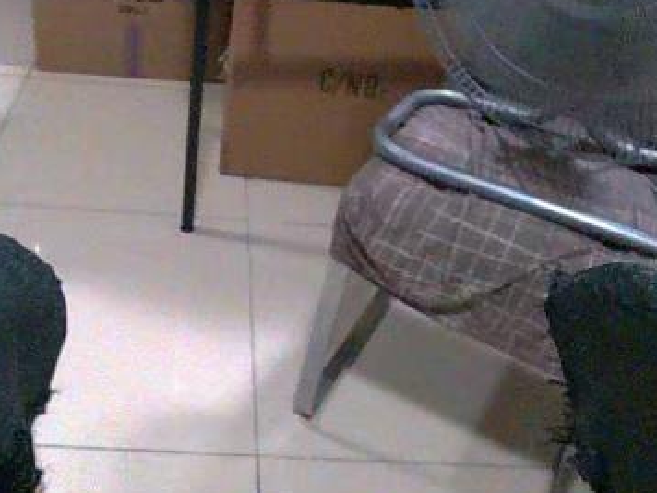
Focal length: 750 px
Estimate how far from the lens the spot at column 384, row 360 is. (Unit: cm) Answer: about 121.7 centimeters
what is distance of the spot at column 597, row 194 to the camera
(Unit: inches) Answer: about 35.5 inches
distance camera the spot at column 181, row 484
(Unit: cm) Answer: about 98.1 centimeters
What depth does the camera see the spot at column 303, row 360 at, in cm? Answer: about 108.9 centimeters
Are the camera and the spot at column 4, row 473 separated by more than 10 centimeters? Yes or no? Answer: no
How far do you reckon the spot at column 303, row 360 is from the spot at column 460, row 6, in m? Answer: about 0.530 meters
